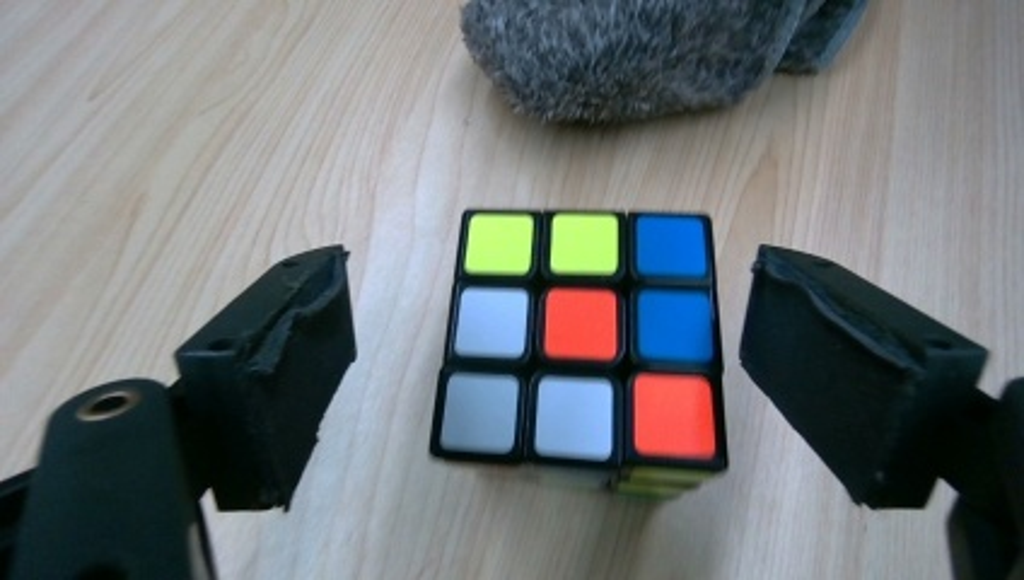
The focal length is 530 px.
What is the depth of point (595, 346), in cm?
9.2
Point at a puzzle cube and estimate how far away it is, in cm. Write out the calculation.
Location: (580, 378)
Opposite edges: (445, 347), (721, 355)
Span in pixels = √((721 − 445)² + (355 − 347)²) = 276 px
Actual span ≈ 4.8 cm
Distance = focal length × actual span / span in pixels = 530 × 4.8 / 276 = 9.2 cm
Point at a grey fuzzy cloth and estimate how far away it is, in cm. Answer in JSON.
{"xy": [588, 61], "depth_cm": 16.9}
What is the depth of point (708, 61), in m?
0.176
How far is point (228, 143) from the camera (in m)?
0.221
